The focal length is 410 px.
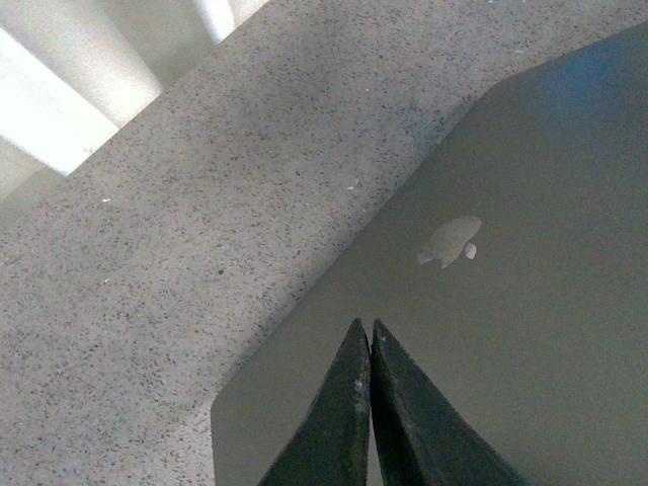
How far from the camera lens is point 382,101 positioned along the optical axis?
32.2 cm

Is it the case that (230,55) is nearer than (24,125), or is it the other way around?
(24,125)

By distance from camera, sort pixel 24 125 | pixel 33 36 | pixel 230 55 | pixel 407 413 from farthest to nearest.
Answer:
pixel 230 55 → pixel 24 125 → pixel 33 36 → pixel 407 413

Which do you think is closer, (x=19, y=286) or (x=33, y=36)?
(x=33, y=36)

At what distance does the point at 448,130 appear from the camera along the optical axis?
0.307m

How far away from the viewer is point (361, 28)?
0.347 metres

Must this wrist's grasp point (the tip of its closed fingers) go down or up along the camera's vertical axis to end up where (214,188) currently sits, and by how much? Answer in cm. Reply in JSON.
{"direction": "up", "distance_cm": 6.9}

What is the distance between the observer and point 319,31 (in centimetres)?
35.2

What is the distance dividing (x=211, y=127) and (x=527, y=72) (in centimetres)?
25.3

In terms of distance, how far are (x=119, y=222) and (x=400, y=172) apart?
8.72 inches

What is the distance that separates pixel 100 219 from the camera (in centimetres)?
32.0

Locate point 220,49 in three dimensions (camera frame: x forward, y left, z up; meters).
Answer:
(0.361, 0.093, 0.180)

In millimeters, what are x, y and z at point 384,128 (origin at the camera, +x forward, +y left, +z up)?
(314, -47, 94)

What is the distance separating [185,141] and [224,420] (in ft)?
0.719

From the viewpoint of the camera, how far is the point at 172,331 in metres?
0.285

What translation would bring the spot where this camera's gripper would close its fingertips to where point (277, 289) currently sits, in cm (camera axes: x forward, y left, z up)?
(18.3, 4.1, -0.7)

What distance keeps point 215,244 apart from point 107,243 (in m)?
0.088

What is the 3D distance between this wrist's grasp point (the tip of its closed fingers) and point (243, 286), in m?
0.199

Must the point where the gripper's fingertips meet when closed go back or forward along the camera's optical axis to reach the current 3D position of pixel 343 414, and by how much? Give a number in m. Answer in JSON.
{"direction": "back", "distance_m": 0.034}

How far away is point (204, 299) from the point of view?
290mm

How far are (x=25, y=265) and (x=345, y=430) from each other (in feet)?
1.137

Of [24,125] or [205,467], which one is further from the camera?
[24,125]

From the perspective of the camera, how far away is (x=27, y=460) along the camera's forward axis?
26.9 centimetres

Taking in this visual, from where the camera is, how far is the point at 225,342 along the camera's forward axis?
278 millimetres

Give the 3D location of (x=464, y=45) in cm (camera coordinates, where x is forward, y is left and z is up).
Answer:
(32.8, -11.5, 16.7)

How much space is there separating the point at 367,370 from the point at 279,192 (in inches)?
9.53

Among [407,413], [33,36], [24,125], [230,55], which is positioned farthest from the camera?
[230,55]
